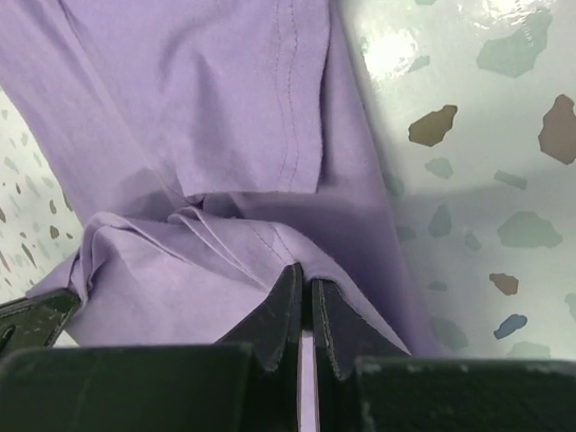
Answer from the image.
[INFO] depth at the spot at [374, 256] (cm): 17.4
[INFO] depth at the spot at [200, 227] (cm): 19.9
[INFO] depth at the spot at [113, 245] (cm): 24.0
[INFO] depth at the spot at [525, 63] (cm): 12.1
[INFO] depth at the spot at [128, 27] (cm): 19.8
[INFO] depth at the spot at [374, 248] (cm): 17.2
